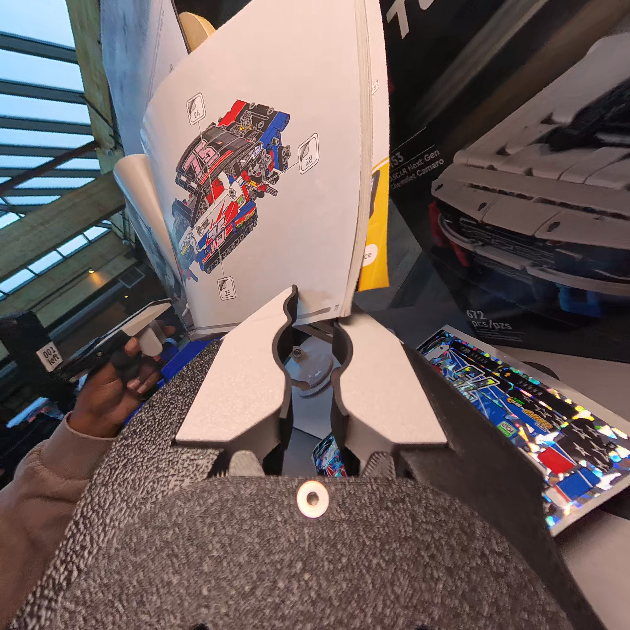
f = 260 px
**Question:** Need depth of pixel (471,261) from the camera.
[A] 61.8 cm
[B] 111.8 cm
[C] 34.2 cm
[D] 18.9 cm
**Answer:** [D] 18.9 cm

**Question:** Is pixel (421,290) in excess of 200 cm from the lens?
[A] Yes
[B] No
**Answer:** [B] No

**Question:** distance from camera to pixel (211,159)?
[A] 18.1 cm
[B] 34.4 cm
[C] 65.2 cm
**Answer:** [A] 18.1 cm

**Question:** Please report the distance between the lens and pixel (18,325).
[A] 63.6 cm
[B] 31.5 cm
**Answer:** [B] 31.5 cm

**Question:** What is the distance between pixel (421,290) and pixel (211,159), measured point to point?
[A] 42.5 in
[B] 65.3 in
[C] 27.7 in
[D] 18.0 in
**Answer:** [B] 65.3 in

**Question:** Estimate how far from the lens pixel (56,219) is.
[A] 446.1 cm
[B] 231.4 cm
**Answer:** [A] 446.1 cm

